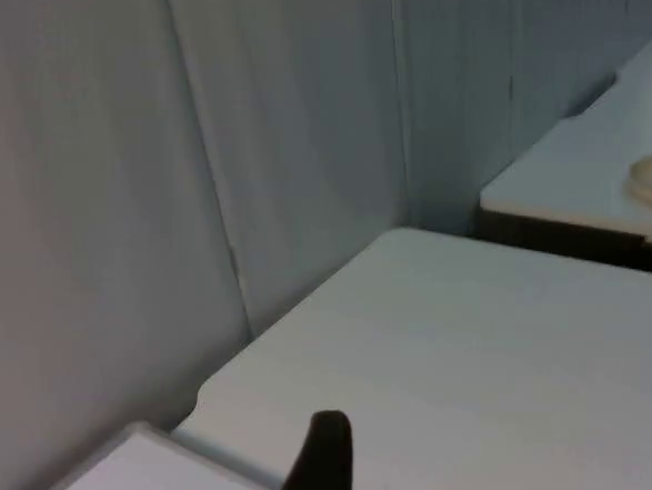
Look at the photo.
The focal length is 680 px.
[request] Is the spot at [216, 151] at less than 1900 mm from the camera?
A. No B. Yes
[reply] B.
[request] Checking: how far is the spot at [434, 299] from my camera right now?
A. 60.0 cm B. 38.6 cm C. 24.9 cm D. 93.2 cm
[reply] D.
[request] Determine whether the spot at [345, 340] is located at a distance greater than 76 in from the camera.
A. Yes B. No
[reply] B.
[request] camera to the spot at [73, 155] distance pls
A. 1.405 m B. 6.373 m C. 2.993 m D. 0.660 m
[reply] D.
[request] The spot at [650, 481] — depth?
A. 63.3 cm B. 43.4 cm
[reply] A.
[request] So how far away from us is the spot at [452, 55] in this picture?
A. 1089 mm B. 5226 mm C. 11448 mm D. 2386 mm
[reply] A.
